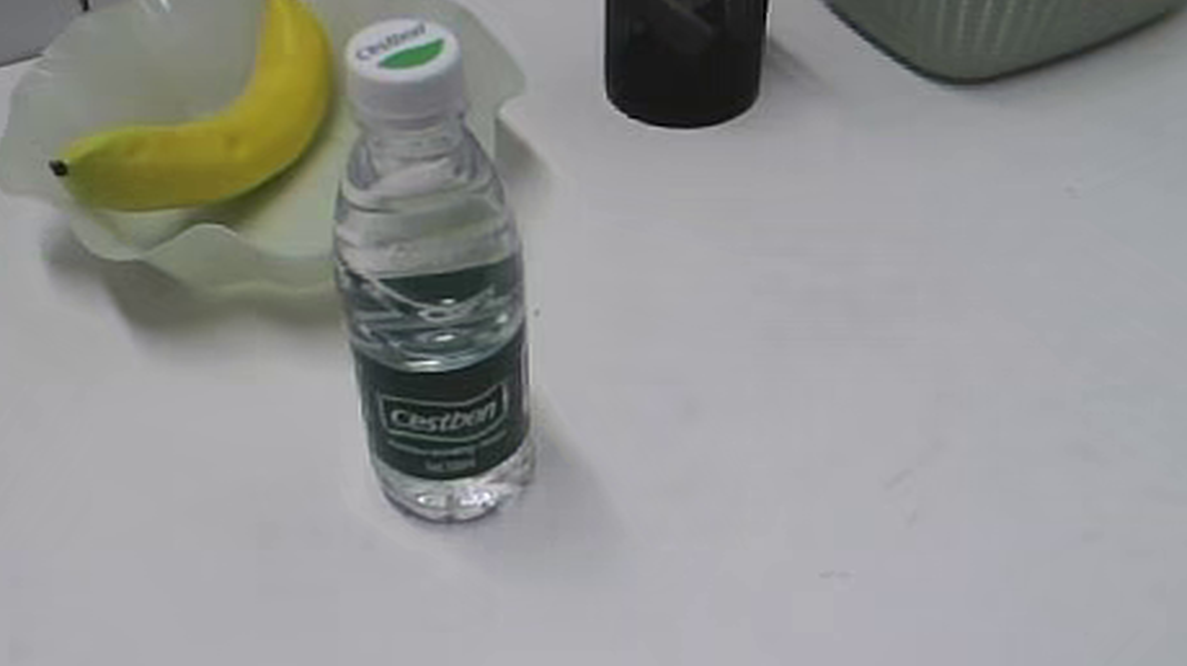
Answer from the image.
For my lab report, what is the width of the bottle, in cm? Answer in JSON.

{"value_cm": 5.4}

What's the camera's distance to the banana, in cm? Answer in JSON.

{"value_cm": 52.9}

